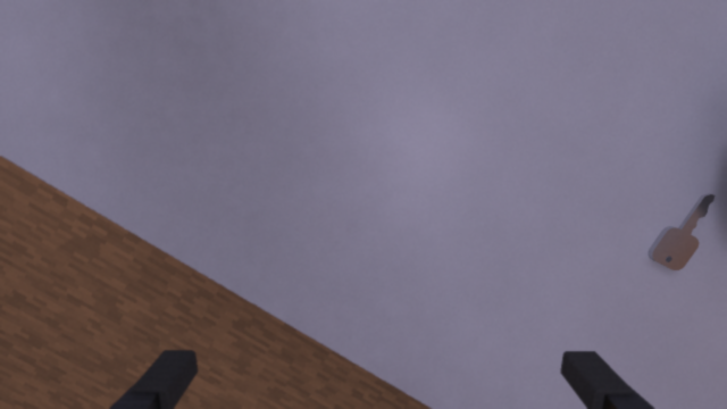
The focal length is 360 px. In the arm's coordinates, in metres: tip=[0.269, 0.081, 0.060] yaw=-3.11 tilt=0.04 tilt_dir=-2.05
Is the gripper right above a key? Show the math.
Key: at (679, 238)
Going straight down, the gripper lands at: (368, 236)
Offset right in the image: about 0.187 m
Offset up in the image: about -0.001 m
Image right, in the arm's axes = (cos(yaw), sin(yaw)) = (cos(-3.11), sin(-3.11)) = (-1.000, -0.032)
Image up, in the arm's axes = (-sin(yaw), cos(yaw)) = (0.032, -1.000)
Move = offset right * image right + offset up * image up = 0.187 * (-1.000, -0.032) + (-0.001) * (0.032, -1.000) = (-0.187, -0.005) m
New position = tip + move = (0.269, 0.081) + (-0.187, -0.005) = (0.082, 0.076) m
Length of the move = sqrt((-0.187)^2 + (-0.005)^2) = 0.187 m
Lined up (within 0.02 m)? 0.187 >= 0.02, so no
